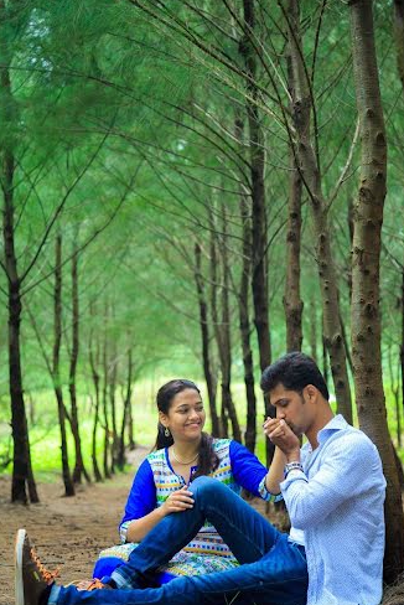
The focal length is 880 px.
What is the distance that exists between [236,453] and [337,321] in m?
1.11

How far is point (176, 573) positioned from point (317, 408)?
924 millimetres

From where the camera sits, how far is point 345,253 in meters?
11.6

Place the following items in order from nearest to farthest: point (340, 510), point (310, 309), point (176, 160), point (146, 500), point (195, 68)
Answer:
point (340, 510), point (146, 500), point (195, 68), point (176, 160), point (310, 309)

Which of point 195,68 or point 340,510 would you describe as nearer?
point 340,510

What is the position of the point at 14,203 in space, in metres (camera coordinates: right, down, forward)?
(-2.25, -1.18, 10.55)

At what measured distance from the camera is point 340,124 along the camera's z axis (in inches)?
293

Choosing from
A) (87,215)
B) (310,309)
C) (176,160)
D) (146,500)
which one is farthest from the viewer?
(310,309)

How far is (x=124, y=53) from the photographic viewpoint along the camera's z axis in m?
6.63

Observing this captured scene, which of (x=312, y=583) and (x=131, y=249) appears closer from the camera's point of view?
(x=312, y=583)

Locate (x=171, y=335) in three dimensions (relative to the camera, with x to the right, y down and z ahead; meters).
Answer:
(-0.61, 0.66, 17.70)

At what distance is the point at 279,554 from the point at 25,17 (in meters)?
4.80

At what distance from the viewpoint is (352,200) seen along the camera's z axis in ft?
31.9

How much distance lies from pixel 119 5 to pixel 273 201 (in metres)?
4.09

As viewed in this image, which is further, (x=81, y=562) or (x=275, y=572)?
(x=81, y=562)

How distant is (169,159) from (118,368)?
40.7 feet

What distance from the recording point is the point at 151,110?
7.61 m

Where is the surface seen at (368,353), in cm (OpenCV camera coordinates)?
(74, 23, 393)

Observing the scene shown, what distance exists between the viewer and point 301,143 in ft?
15.7

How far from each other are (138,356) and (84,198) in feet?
36.2

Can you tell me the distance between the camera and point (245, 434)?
11158 millimetres

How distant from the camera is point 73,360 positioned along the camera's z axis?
13010mm

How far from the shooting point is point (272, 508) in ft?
30.0
